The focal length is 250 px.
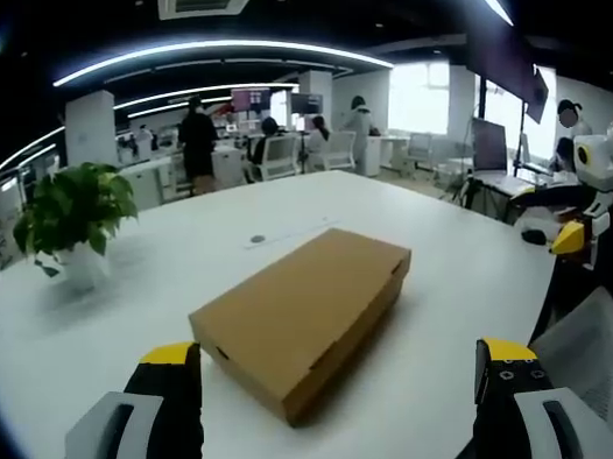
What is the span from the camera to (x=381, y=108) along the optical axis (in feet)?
17.395

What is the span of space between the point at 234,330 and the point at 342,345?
113 millimetres

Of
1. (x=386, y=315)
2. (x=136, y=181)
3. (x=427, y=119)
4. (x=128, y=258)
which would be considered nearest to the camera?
(x=386, y=315)

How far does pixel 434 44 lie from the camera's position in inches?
121.77

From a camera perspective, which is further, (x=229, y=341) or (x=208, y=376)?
(x=208, y=376)

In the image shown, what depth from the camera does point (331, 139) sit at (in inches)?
124.47

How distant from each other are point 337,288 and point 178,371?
0.776ft

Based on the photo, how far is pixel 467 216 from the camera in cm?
71.1

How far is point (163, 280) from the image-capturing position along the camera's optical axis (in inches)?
18.67

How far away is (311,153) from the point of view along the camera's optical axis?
3.486 m

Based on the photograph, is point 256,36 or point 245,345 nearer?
point 245,345

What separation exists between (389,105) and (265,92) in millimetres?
3347

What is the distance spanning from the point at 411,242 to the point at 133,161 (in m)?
5.607

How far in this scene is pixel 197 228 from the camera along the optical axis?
2.352 feet

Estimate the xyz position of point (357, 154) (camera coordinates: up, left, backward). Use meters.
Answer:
(1.245, -0.813, -3.869)

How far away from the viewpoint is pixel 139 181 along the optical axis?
8.114 feet

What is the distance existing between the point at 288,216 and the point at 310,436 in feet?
2.080

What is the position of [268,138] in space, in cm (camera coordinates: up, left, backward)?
(100.8, 43.8, -258.5)

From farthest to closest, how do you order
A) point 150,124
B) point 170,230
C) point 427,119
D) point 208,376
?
point 150,124 > point 427,119 > point 170,230 > point 208,376

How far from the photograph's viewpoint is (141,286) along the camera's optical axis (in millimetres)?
451

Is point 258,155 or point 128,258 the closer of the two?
point 128,258

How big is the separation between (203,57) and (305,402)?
559.9 centimetres

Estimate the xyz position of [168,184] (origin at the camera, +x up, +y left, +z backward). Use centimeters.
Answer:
(61.6, 192.3, -298.3)
